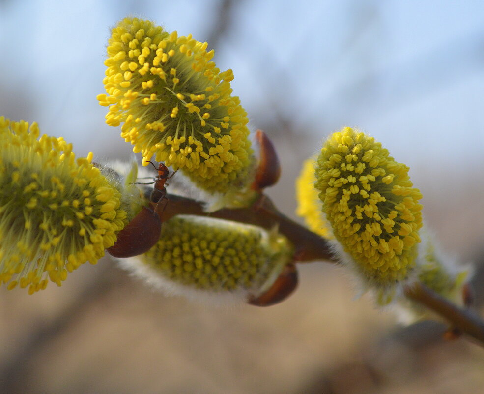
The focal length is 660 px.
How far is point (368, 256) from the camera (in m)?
0.084
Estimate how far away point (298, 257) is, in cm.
10.0
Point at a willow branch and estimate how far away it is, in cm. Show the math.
Pixel: (260, 219)
Opposite edges: (167, 196), (327, 244)
Apparent span = √((327 − 167)² + (244 − 196)²) = 167 px
Physical span ≈ 2.5 cm
Distance = focal length × physical span ÷ apparent span = 660 × 2.5 ÷ 167 = 9.9 cm
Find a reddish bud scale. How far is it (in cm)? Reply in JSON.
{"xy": [266, 163], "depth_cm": 9.6}
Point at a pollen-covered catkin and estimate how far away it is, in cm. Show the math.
Pixel: (177, 105)
Opposite edges: (113, 28), (244, 186)
Apparent span = √((244 − 113)² + (186 − 28)²) = 205 px
Physical span ≈ 2.6 cm
Distance = focal length × physical span ÷ apparent span = 660 × 2.6 ÷ 205 = 8.4 cm
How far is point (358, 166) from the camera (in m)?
0.081
